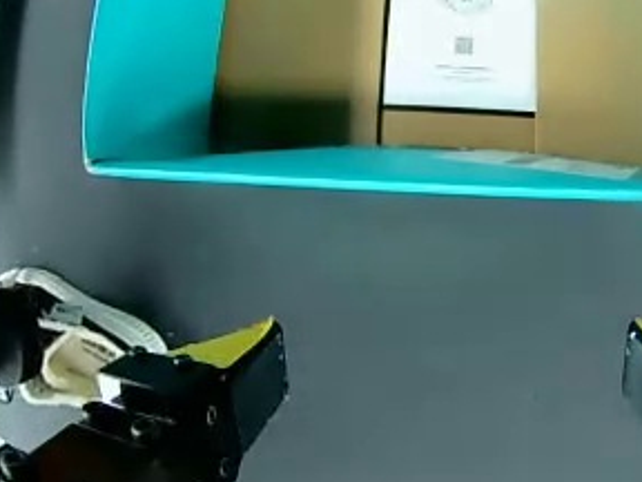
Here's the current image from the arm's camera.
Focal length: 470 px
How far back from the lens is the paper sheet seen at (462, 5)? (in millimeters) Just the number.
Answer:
307
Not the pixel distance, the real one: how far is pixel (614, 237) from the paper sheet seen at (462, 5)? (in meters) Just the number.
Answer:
0.214
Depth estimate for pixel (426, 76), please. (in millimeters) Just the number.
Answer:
323
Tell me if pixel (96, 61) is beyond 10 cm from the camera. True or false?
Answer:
True
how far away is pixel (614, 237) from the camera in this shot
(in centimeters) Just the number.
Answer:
30.6
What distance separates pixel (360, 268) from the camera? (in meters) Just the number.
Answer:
0.365
